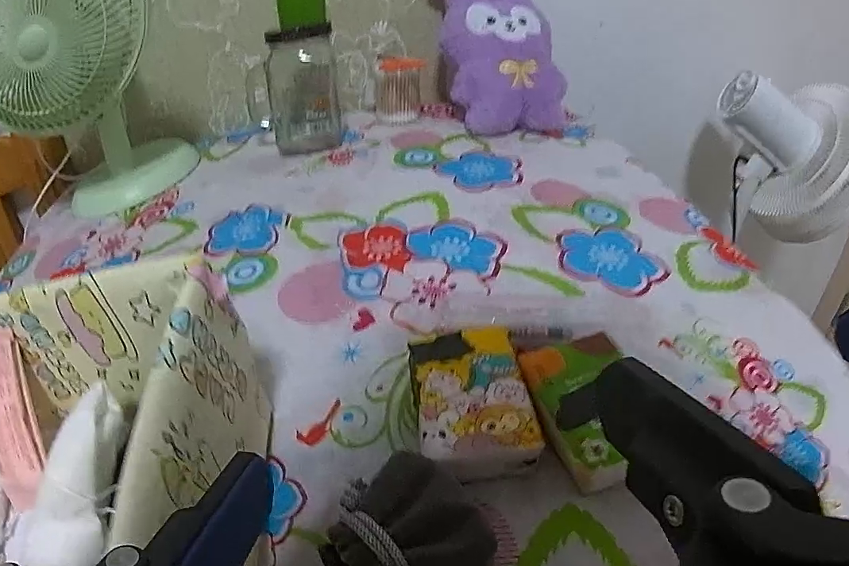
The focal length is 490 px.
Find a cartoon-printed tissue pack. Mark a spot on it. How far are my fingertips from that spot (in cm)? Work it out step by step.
Where the fingertips would meet: at (461, 447), depth ≈ 13.1 cm
Cartoon-printed tissue pack: at (472, 400), depth ≈ 21.5 cm
Ahead = object depth - fingertip depth = 21.5 - 13.1 = 8.4 cm
Right of the fingertips ≈ 0.5 cm
Down from the fingertips ≈ 0.1 cm
Distance = sqrt(ahead^2 + right^2 + down^2) = sqrt(8.4^2 + 0.5^2 + 0.1^2) = 8.4 cm
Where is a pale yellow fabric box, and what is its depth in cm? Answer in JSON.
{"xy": [194, 370], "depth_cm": 14.2}
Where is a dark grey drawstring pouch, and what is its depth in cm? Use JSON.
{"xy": [413, 529], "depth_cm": 15.6}
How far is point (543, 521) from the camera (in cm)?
19.3
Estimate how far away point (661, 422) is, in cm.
8.0
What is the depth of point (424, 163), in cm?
46.4
